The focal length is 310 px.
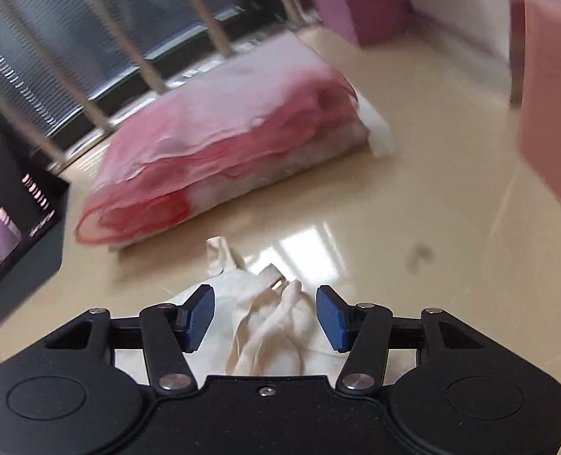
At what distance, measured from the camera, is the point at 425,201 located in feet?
0.69

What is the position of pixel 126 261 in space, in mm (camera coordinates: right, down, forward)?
(-158, 36, 292)

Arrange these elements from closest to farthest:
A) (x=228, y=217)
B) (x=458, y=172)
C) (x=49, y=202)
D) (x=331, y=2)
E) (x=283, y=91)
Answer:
1. (x=458, y=172)
2. (x=283, y=91)
3. (x=228, y=217)
4. (x=331, y=2)
5. (x=49, y=202)

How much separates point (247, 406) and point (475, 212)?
203 millimetres

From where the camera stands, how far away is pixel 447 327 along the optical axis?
8.0 centimetres

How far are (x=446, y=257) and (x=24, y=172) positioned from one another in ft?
1.75

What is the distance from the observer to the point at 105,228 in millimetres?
262

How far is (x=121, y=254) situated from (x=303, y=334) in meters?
0.22

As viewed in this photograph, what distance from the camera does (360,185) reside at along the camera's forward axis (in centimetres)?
23.8

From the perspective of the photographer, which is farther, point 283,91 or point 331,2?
point 331,2

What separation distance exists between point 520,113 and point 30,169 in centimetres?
62.8

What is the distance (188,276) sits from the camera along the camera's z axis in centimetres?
25.2

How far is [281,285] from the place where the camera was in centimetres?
21.2

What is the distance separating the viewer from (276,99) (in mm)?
237

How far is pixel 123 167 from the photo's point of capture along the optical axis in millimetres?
270

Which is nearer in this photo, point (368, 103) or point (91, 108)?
point (368, 103)

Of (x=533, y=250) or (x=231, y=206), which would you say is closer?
(x=533, y=250)

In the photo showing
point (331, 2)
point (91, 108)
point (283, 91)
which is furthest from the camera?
point (91, 108)

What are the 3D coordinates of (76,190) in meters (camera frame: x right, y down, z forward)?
(-0.335, -0.058, 0.434)

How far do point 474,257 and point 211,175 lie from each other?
0.666ft

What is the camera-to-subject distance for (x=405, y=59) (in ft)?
1.00

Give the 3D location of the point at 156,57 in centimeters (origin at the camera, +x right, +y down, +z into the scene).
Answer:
(-22.1, -30.6, 47.1)

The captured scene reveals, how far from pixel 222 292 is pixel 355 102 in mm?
178
